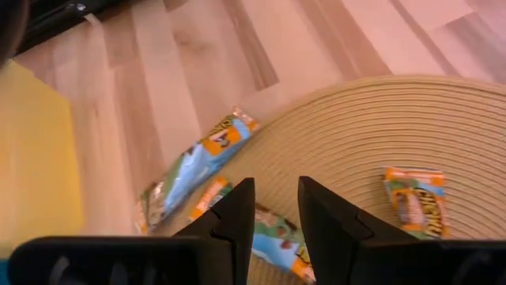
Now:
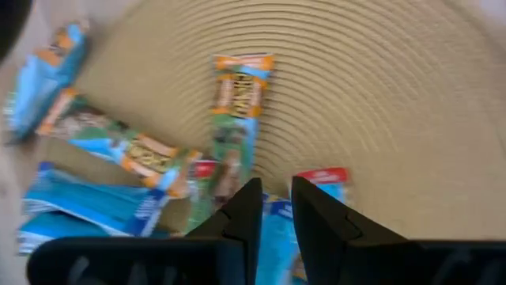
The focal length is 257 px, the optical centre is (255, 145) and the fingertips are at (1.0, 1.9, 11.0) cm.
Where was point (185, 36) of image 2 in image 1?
[344, 142]
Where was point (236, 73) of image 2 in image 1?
[415, 188]
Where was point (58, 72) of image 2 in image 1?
[214, 161]
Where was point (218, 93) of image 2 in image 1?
[406, 208]
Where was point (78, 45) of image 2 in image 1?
[241, 139]
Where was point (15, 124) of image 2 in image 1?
[165, 206]
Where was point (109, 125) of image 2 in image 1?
[276, 223]
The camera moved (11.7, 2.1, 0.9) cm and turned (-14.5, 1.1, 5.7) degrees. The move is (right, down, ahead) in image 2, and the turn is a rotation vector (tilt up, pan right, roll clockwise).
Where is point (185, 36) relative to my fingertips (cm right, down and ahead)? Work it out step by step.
Same point in image 1: (344, 142)
Lens distortion: small
Without the rotation = (344, 142) rotated by (14.5, -1.1, -5.7) degrees = (338, 67)
Parallax in x = 338 − 185 = 153 px
Pixels from centre = 338 − 255 = 83 px
Depth = (focal length × move right − pixels from centre × move ahead) / parallax = (257 × 11.7 − 83 × 0.9) / 153 = (3006.9 − 74.7) / 153 = 2932.2 / 153 = 19.2 cm
Right of the camera = (x − centre x) × depth / focal length = (185 − 255) × 19.2 / 257 = -5.2 cm
Down from the camera = (y − centre y) × depth / focal length = (36 − 145) × 19.2 / 257 = -8.1 cm
Offset = (right, down, depth) − fingertips = (-5.2, -8.1, 19.2) − (1.0, 1.9, 11.0) = (-6.2, -10.0, 8.2) cm
Between the fingers? no
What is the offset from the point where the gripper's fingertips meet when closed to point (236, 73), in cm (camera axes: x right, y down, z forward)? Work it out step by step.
Same point in image 1: (415, 188)
Lens distortion: small
Without the rotation = (415, 188) rotated by (14.5, -1.1, -5.7) degrees = (408, 107)
Parallax in x = 408 − 236 = 172 px
Pixels from centre = 408 − 255 = 153 px
Depth = (focal length × move right − pixels from centre × move ahead) / parallax = (257 × 11.7 − 153 × 0.9) / 172 = (3006.9 − 137.7) / 172 = 2869.2 / 172 = 16.7 cm
Right of the camera = (x − centre x) × depth / focal length = (236 − 255) × 16.7 / 257 = -1.2 cm
Down from the camera = (y − centre y) × depth / focal length = (73 − 145) × 16.7 / 257 = -4.7 cm
Offset = (right, down, depth) − fingertips = (-1.2, -4.7, 16.7) − (1.0, 1.9, 11.0) = (-2.2, -6.6, 5.7) cm
Between the fingers? no
